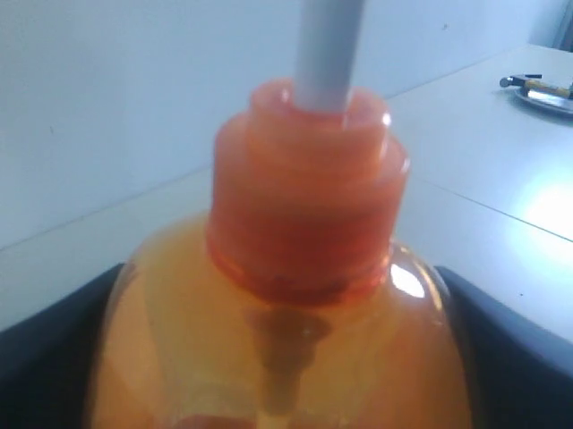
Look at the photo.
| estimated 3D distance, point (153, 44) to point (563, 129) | 70.8 centimetres |
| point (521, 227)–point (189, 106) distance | 40.1 centimetres |
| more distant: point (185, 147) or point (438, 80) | Point (438, 80) |
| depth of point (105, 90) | 42.5 centimetres |
